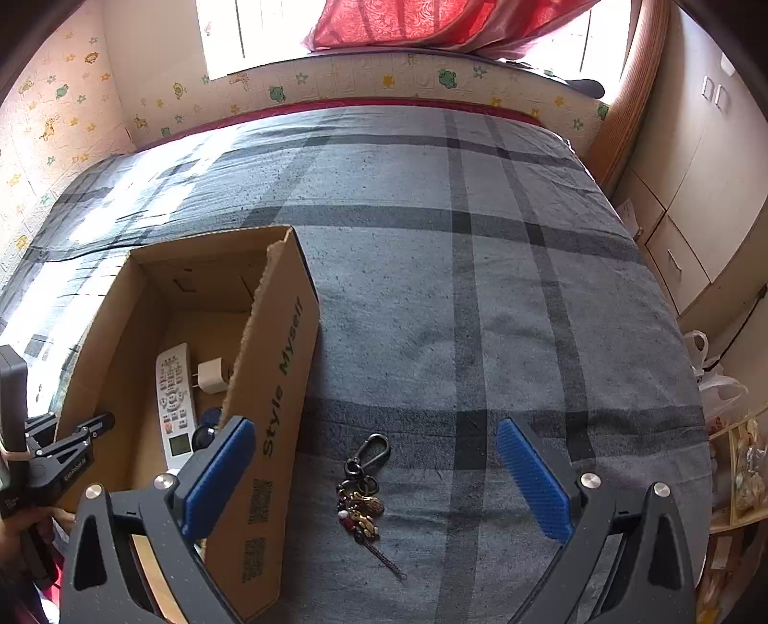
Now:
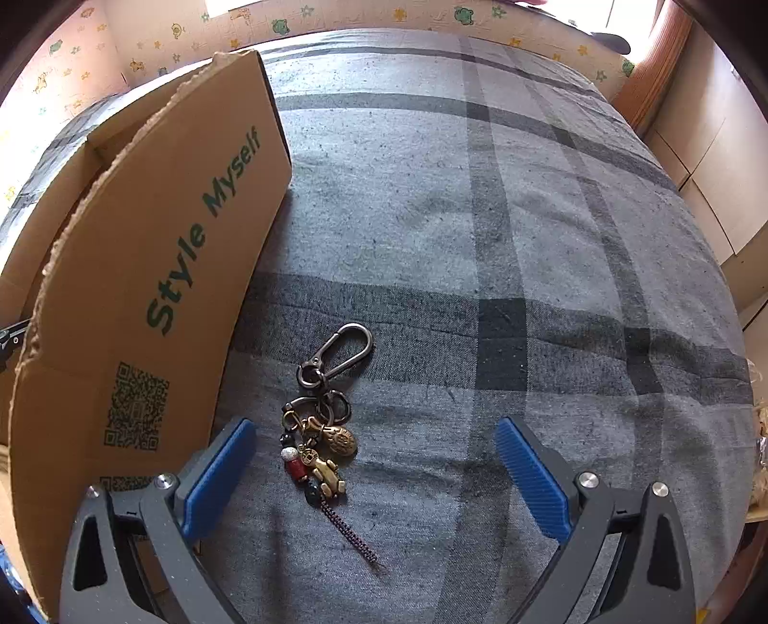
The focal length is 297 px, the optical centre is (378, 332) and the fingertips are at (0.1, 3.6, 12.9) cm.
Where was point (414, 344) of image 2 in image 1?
[415, 445]
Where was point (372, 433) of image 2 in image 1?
[392, 499]
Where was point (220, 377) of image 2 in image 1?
[292, 468]
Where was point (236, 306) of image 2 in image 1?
[298, 424]
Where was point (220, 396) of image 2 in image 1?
[292, 481]
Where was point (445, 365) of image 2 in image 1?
[435, 456]
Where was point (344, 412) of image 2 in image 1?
[375, 487]
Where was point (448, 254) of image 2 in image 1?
[436, 379]
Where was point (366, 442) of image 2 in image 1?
[389, 504]
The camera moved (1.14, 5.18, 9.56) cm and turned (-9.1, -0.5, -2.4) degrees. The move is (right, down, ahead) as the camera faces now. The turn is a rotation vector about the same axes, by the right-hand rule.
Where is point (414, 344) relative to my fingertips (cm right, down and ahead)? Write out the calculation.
In image 1: (415, 445)
Lens distortion: too large to triangulate
Depth by eye ≈ 15.5 cm
Right of the camera = (x - centre x) × depth / focal length = (414 - 378) × 15.5 / 297 = 1.9 cm
Down from the camera = (y - centre y) × depth / focal length = (344 - 332) × 15.5 / 297 = 0.6 cm
From the fingertips = (right, down, depth) - fingertips = (1.9, 0.6, 15.5) - (0.1, 3.6, 12.9) = (1.8, -3.0, 2.6) cm
Between the fingers? no
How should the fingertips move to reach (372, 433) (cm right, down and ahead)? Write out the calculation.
In image 1: (392, 499)
Lens distortion: too large to triangulate
Depth by eye ≈ 14.0 cm
Right of the camera = (x - centre x) × depth / focal length = (372 - 378) × 14.0 / 297 = -0.3 cm
Down from the camera = (y - centre y) × depth / focal length = (433 - 332) × 14.0 / 297 = 4.8 cm
From the fingertips = (right, down, depth) - fingertips = (-0.3, 4.8, 14.0) - (0.1, 3.6, 12.9) = (-0.4, 1.2, 1.1) cm
Between the fingers? maybe
